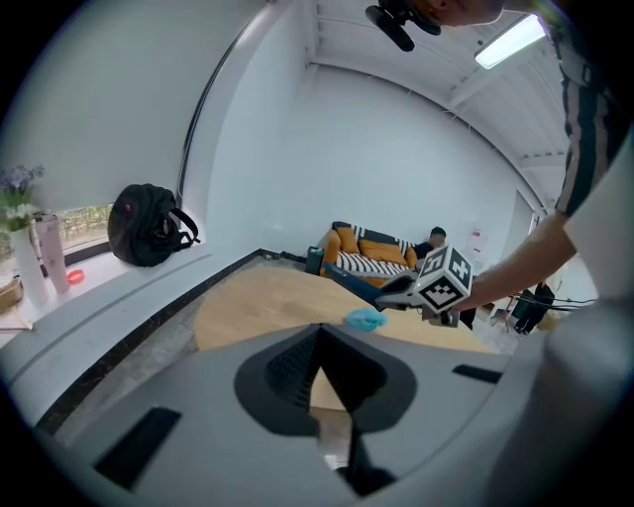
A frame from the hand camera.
- Looking at this photo, what's the depth of the spot at (317, 250)?
- 1.62 m.
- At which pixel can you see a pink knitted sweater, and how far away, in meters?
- Can't see any pink knitted sweater.
- Are the camera and the spot at (244, 213) more than 2 m apart? Yes or no?
- No.
- What distance separates the crumpled light-blue trash from the camera?
- 0.40 m.
